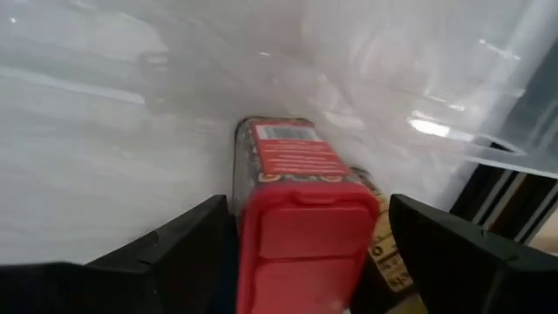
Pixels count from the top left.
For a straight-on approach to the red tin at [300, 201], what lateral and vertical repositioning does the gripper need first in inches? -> left by 0.2, up by 0.5
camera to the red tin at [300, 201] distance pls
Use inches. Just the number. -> 3.5
